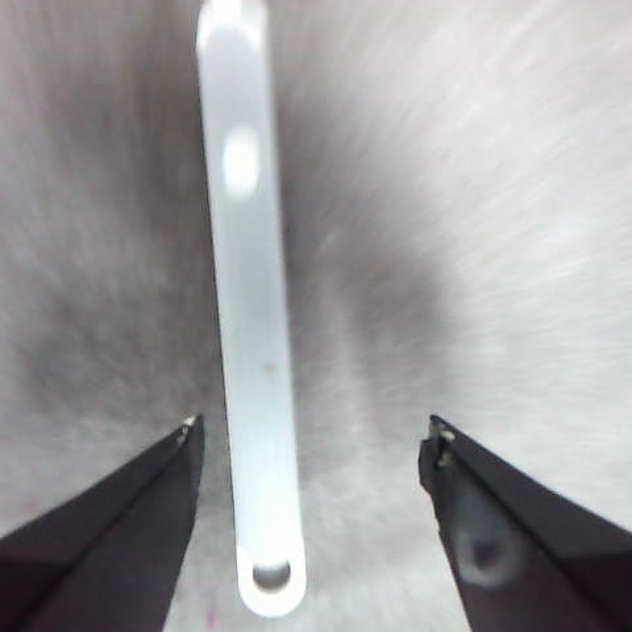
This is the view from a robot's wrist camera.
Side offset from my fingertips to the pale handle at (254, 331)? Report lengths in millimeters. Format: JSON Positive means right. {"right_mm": -17}
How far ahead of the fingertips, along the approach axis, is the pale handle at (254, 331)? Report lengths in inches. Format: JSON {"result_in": 1.7}
